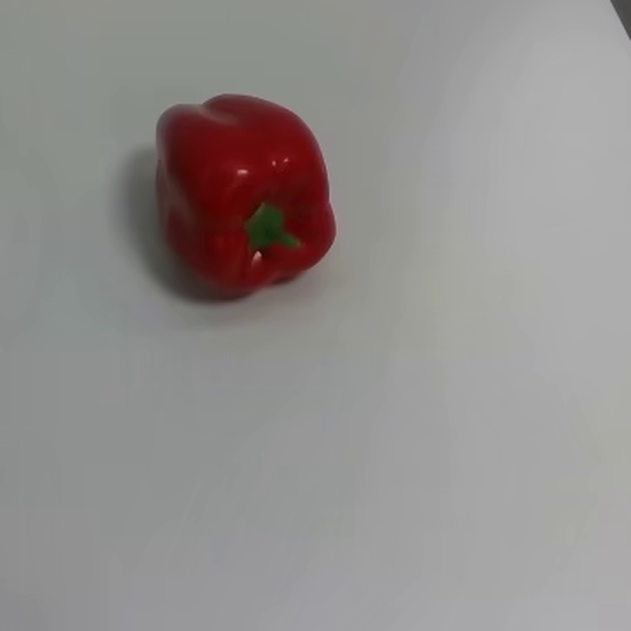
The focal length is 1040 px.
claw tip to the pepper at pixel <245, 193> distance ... 0.303 m
